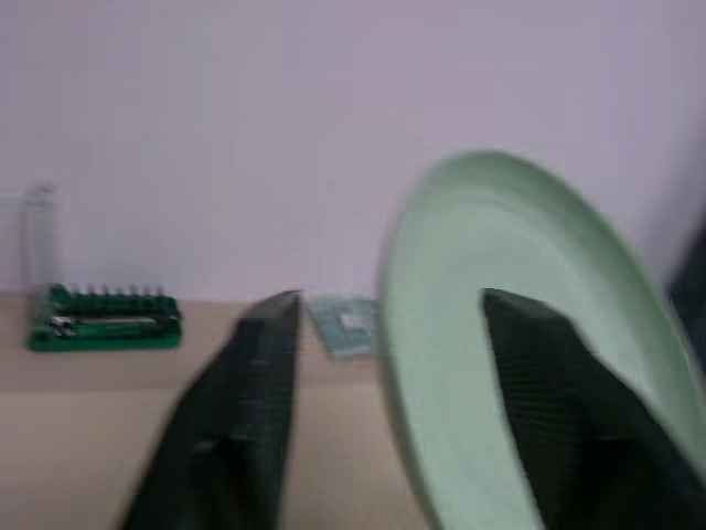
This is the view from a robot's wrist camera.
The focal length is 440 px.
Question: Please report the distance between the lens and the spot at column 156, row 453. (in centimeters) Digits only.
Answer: 6.4

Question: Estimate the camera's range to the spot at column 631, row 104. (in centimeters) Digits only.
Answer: 78.9

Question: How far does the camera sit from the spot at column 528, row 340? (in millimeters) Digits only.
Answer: 82

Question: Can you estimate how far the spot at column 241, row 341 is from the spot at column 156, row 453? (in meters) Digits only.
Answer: 0.021

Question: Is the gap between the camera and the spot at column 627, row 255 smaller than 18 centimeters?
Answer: no

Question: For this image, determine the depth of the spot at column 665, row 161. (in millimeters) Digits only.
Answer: 869

